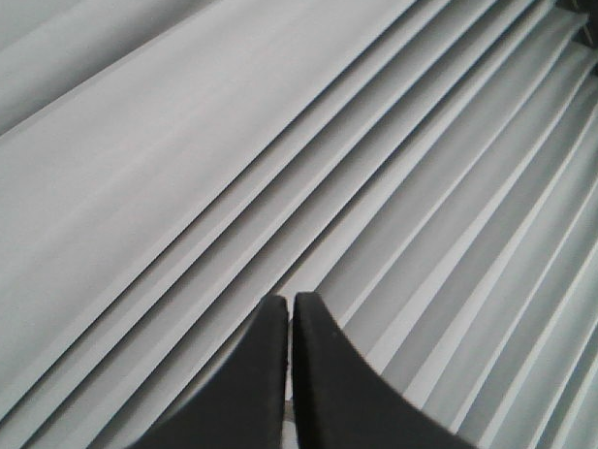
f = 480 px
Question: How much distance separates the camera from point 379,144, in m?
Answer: around 1.093 meters

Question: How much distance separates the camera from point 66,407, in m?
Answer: around 0.759 meters

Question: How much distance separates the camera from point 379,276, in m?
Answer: around 1.063 meters

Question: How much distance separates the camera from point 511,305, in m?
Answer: around 1.245 meters

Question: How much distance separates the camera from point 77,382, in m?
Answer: around 0.776 meters

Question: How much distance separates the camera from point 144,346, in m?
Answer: around 0.842 meters

